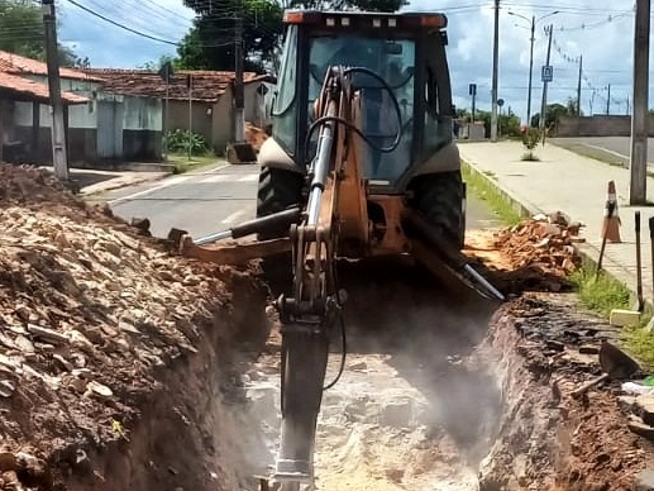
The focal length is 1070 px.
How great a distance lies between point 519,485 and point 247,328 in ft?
13.3

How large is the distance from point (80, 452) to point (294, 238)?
1.60 metres

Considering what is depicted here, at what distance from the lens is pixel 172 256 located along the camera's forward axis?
9.94m

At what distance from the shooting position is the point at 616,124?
62.6m

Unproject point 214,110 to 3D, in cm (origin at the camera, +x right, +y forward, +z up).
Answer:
(-513, 4924, 615)

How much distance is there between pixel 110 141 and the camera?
38.1 m

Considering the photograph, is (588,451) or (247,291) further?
(247,291)

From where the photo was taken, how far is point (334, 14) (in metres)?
9.69

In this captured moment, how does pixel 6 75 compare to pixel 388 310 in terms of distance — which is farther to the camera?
pixel 6 75

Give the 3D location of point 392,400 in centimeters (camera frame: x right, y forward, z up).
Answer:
(52, 848, -123)

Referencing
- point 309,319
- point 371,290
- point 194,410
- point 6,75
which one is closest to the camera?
point 309,319

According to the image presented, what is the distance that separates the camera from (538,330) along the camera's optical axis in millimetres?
8308

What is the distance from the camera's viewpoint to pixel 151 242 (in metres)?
10.1

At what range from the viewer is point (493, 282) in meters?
10.5

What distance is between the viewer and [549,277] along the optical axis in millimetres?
10654

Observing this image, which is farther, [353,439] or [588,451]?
[353,439]

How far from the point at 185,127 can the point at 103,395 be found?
44916 mm

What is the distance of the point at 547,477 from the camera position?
632 centimetres

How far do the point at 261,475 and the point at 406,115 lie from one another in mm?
3844

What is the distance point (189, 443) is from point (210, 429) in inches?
26.5

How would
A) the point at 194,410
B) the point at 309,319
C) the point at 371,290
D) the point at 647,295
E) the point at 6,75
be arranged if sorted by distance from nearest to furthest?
the point at 309,319 < the point at 194,410 < the point at 647,295 < the point at 371,290 < the point at 6,75

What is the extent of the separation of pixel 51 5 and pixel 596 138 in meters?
34.5

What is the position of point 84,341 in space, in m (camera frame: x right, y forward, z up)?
(-1.43, 6.39, -0.56)
